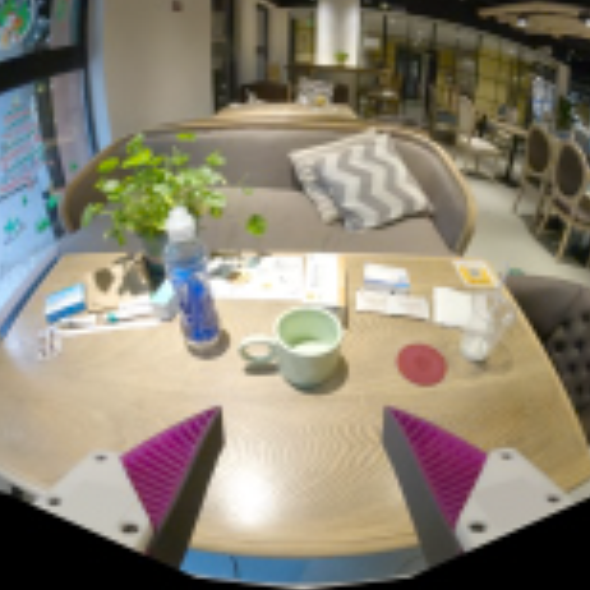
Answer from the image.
**How far away does the pale green cup at [308, 339] sit from the point where this was shot?**
Approximately 55.0 centimetres

**Is the spot at [362, 331] nearer the camera than the sofa at [277, 204] is?**
Yes

**Give an estimate of the distance between the pale green cup at [308, 339] and the sofa at [277, 204].**
Approximately 103.2 centimetres

**The pink coaster at [423, 362] — depth?**
Approximately 53.3 centimetres

**What's the z-distance of the grey chair at [580, 346] from the camera?**
Approximately 72.1 centimetres

**How far is the spot at [469, 170] from me, looking through this camera?**
Approximately 377.9 centimetres

